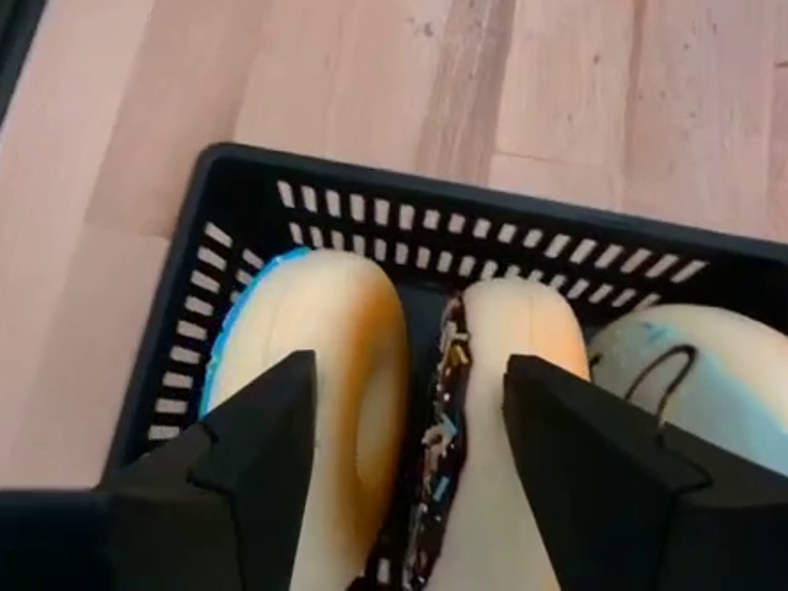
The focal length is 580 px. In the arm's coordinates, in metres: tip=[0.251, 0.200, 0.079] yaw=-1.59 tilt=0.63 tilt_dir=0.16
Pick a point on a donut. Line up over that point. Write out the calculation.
Donut: pixel (320, 304)
Spot straight below the gripper: (413, 387)
Gap right in the picture ≈ -0.019 m
Gap up in the picture ≈ 0.016 m
Picture right, in the arm's axes = (cos(yaw), sin(yaw)) = (cos(-1.59), sin(-1.59)) = (-0.019, -1.000)
Picture up, in the arm's axes = (-sin(yaw), cos(yaw)) = (1.000, -0.019)
Move = gap right · picture right + gap up · picture up = -0.019 · (-0.019, -1.000) + 0.016 · (1.000, -0.019) = (0.016, 0.019) m
Goal = tip + move = (0.251, 0.200) + (0.016, 0.019) = (0.267, 0.219) m
Length of the move = √(0.016² + 0.019²) = 0.025 m
Lined up before the move (within 0.02 m)? 0.025 ≥ 0.02, so no
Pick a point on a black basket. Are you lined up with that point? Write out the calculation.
Black basket: pixel (449, 235)
Spot straight below the gripper: (413, 387)
Gap right in the picture ≈ 0.010 m
Gap up in the picture ≈ 0.043 m
Picture right, in the arm's axes = (cos(yaw), sin(yaw)) = (cos(-1.59), sin(-1.59)) = (-0.019, -1.000)
Picture up, in the arm's axes = (-sin(yaw), cos(yaw)) = (1.000, -0.019)
Move = gap right · picture right + gap up · picture up = 0.010 · (-0.019, -1.000) + 0.043 · (1.000, -0.019) = (0.043, -0.011) m
Goal = tip + move = (0.251, 0.200) + (0.043, -0.011) = (0.294, 0.189) m
Length of the move = √(0.043² + (-0.011)²) = 0.044 m
Lined up (within 0.02 m)? 0.044 ≥ 0.02, so no
